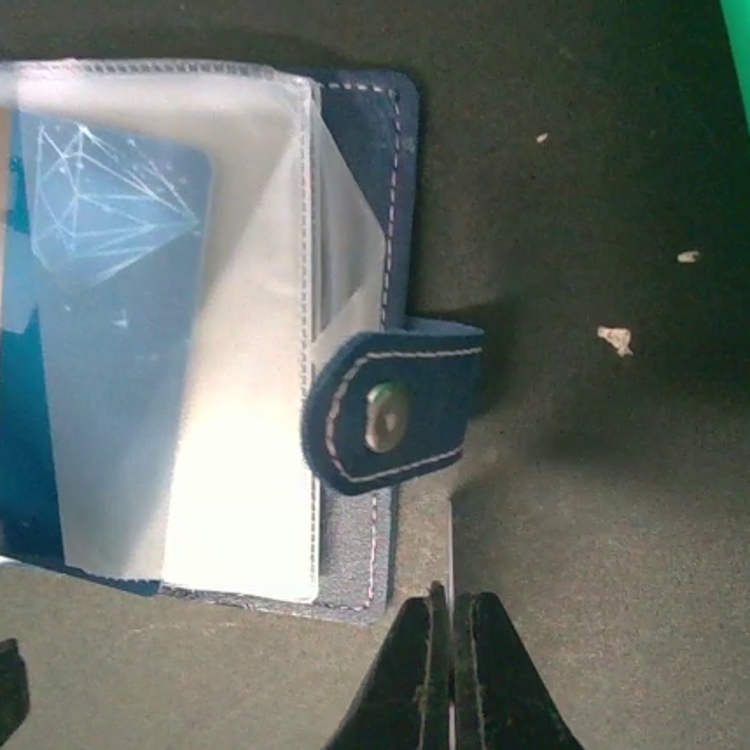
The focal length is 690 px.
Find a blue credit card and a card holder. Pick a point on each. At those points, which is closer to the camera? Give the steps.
Blue credit card: at (62, 226), depth ≈ 12.0 cm
Card holder: at (395, 378), depth ≈ 9.3 cm
Compare the depths: 9.3 < 12.0
Closer: card holder
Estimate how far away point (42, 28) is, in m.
0.126
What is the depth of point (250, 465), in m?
0.126
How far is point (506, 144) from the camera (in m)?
0.118
